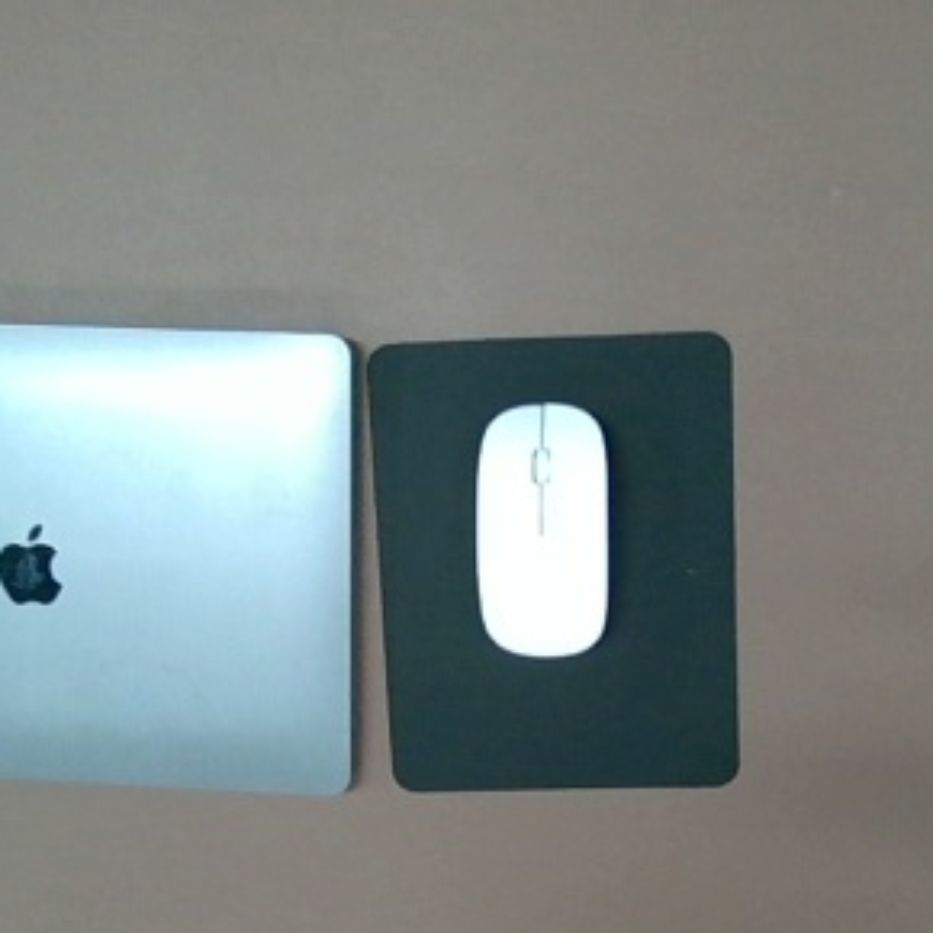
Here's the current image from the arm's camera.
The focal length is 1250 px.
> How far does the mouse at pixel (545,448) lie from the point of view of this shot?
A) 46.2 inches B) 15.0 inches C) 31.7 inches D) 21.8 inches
D)
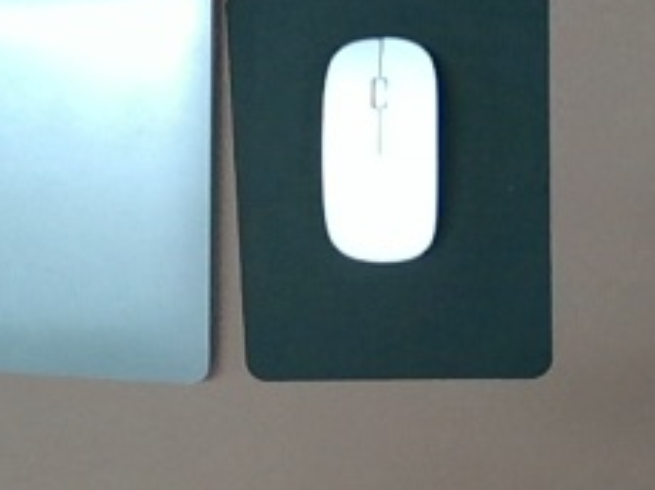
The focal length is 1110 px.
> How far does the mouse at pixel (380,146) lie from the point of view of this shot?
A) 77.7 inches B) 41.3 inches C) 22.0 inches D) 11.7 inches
C)
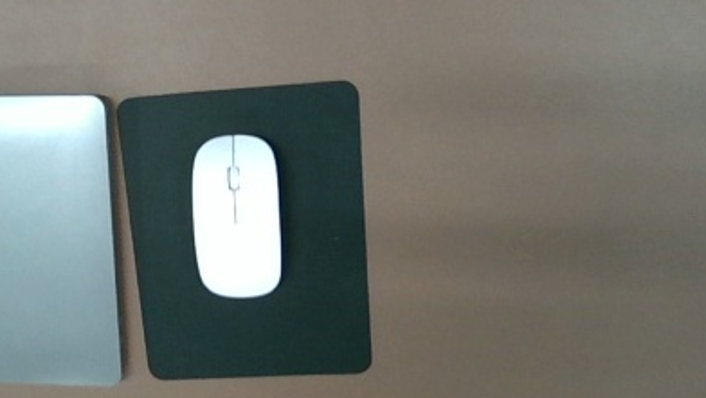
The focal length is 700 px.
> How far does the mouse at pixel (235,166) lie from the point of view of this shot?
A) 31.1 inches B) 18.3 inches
B)
